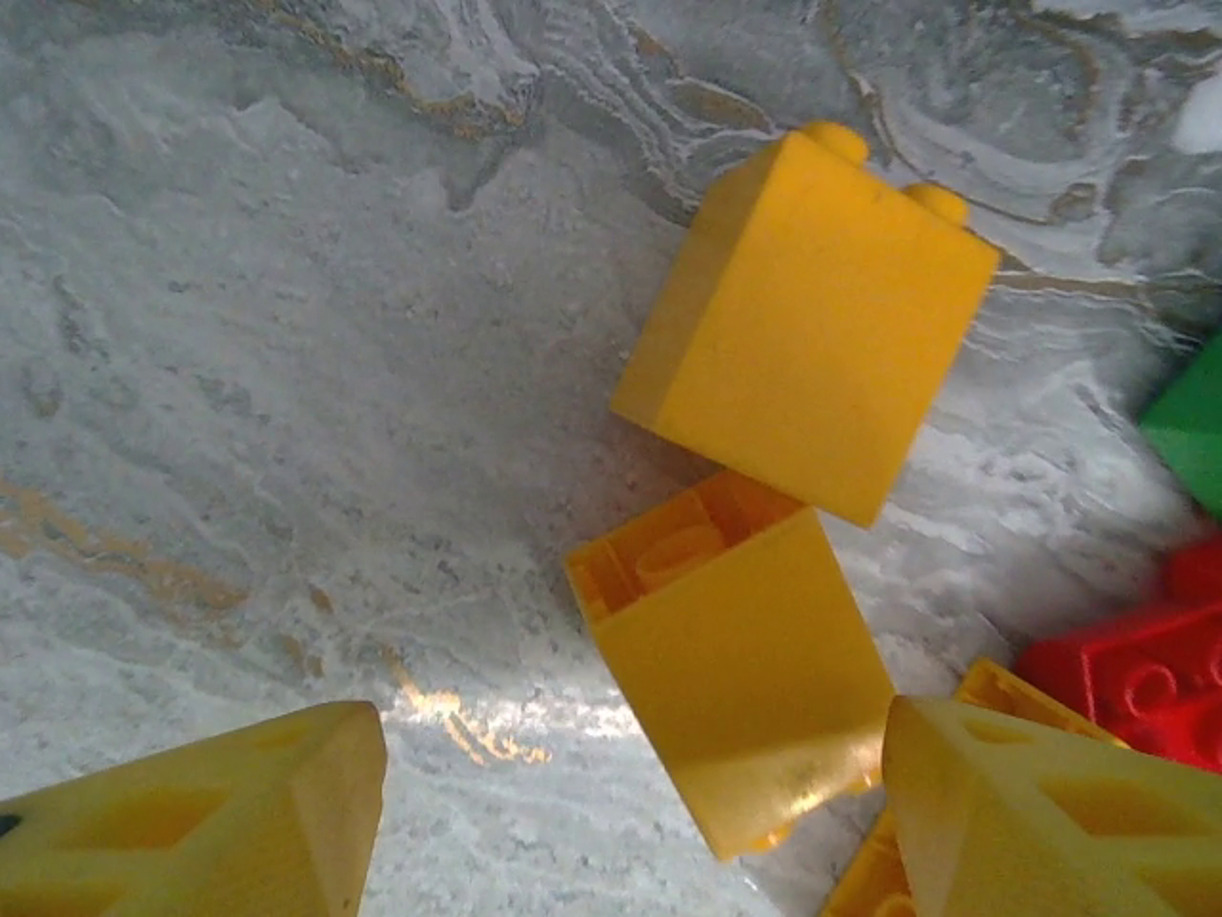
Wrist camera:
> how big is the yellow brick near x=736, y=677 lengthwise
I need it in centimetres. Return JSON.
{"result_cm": 5}
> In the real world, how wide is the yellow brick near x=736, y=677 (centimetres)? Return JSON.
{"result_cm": 3}
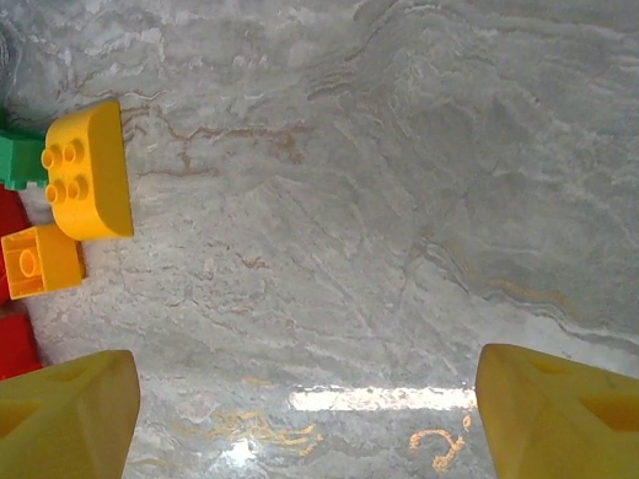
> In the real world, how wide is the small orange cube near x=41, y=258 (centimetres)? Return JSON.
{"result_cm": 4}
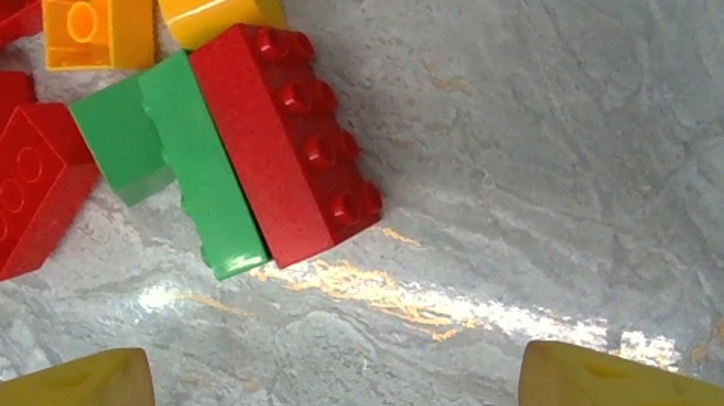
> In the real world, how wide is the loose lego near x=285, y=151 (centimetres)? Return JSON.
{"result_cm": 3}
